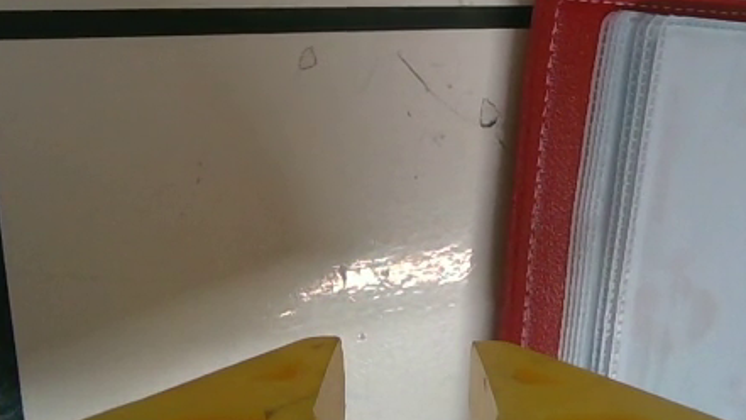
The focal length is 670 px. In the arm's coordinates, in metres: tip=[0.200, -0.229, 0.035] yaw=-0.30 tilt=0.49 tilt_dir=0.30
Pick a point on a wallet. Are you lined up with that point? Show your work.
Wallet: at (726, 249)
Going straight down, the gripper lands at: (344, 295)
Gap right in the picture: about 0.078 m
Gap up in the picture: about 0.001 m
Picture right, in the arm's axes = (cos(yaw), sin(yaw)) = (cos(-0.30), sin(-0.30)) = (0.955, -0.296)
Picture up, in the arm's axes = (-sin(yaw), cos(yaw)) = (0.296, 0.955)
Move = gap right * picture right + gap up * picture up = 0.078 * (0.955, -0.296) + 0.001 * (0.296, 0.955) = (0.075, -0.022) m
Target = tip + move = (0.200, -0.229) + (0.075, -0.022) = (0.275, -0.251) m
Distance to move = sqrt(0.075^2 + (-0.022)^2) = 0.078 m
Lined up (within 0.02 m)? 0.078 >= 0.02, so no
